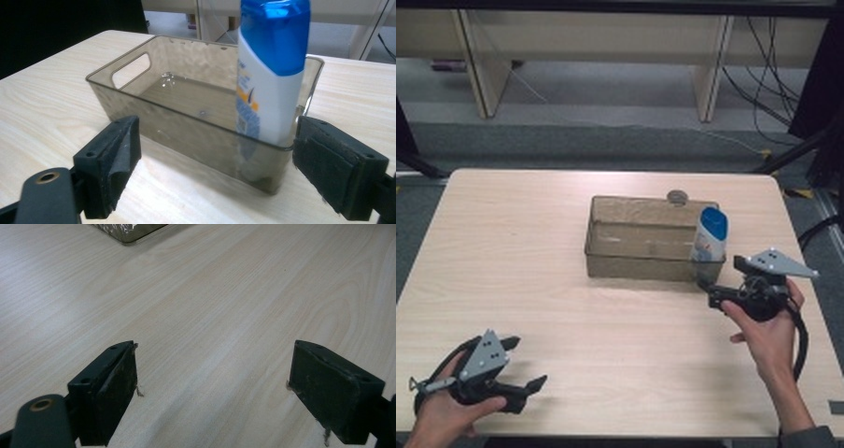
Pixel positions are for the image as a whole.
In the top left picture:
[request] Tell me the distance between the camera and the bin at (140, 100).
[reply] About 215 mm
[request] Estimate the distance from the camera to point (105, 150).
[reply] About 68 mm
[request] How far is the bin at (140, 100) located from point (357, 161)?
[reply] About 190 mm
